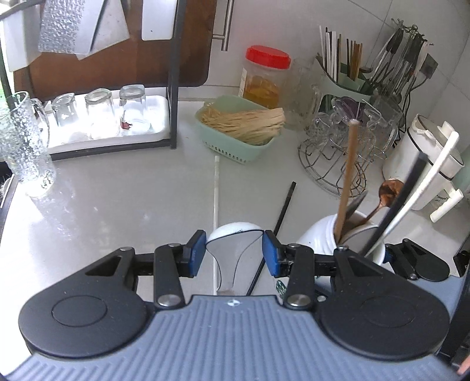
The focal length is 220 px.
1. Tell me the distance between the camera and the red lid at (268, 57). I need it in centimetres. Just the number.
36.6
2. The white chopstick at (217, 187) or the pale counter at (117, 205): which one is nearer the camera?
pale counter
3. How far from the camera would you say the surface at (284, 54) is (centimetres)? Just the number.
38.4
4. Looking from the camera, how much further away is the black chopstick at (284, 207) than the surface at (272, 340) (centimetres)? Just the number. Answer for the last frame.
29.9
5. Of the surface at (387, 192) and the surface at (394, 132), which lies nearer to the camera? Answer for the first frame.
surface at (387, 192)
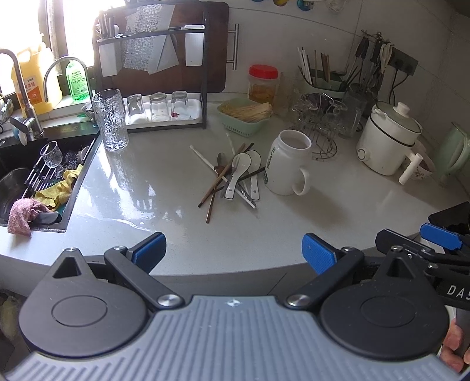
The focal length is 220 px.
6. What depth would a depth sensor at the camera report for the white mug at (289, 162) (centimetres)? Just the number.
42.2
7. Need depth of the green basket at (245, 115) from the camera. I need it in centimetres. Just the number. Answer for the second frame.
59.9
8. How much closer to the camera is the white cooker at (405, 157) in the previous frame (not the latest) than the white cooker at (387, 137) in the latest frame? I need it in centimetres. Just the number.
11.0
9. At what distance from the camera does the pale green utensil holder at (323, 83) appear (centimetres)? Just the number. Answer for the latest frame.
65.3
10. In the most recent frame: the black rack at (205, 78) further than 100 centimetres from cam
No
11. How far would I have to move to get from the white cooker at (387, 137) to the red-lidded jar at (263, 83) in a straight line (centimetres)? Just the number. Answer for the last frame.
40.3
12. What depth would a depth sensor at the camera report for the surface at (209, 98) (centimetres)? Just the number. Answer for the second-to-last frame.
51.3
